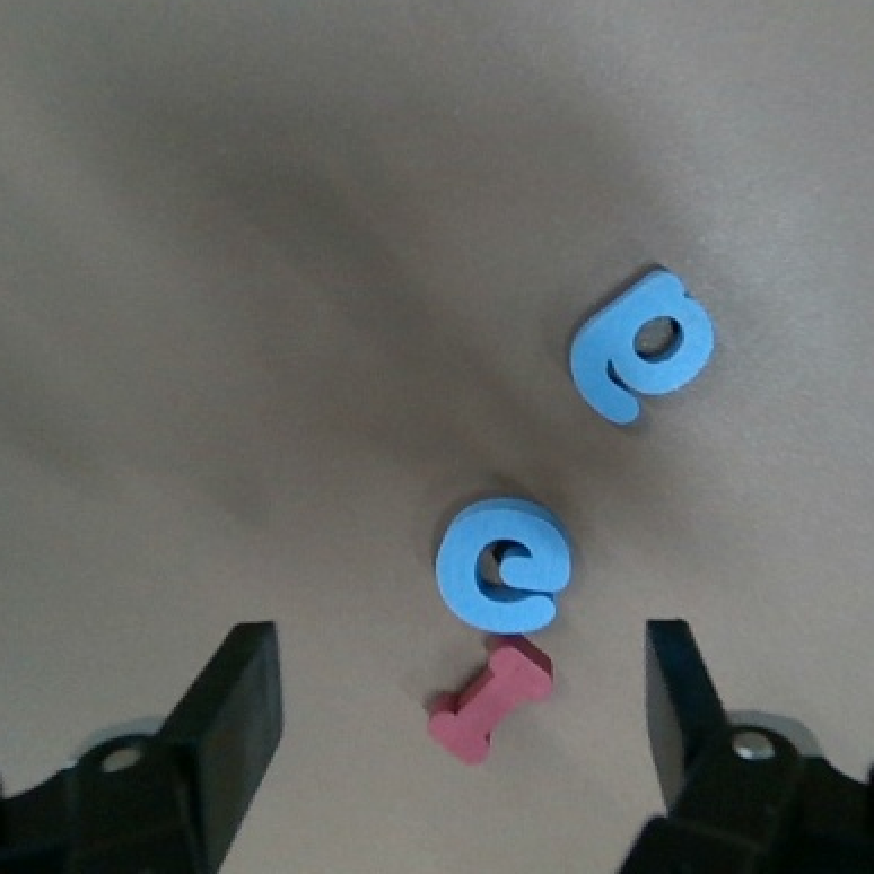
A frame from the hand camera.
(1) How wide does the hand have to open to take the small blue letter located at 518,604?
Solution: About 3 cm.
